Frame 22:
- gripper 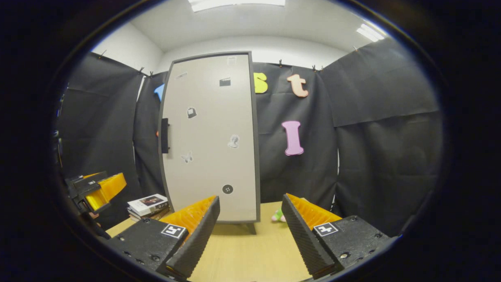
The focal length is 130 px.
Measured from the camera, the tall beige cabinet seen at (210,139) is 45.7 centimeters away.
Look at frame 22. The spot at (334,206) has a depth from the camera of 98.7 centimeters.
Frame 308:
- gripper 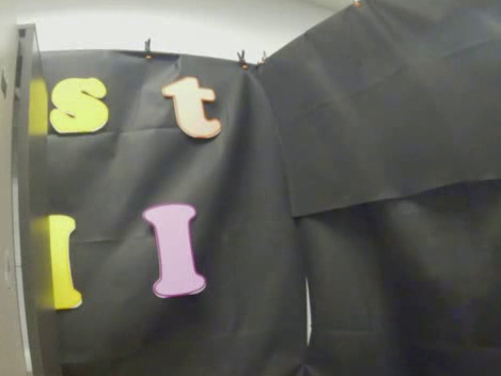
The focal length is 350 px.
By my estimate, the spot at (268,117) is 116.2 centimeters from the camera.
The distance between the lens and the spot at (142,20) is 116.2 centimeters.
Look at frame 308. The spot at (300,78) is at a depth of 107.0 centimeters.
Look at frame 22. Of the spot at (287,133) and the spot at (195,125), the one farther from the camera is the spot at (287,133).
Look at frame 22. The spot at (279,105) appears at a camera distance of 104.2 centimeters.
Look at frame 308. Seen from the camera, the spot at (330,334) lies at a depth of 88.5 centimeters.
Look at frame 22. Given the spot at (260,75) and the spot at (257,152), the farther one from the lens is the spot at (260,75).
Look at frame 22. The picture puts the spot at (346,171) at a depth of 90.1 centimeters.
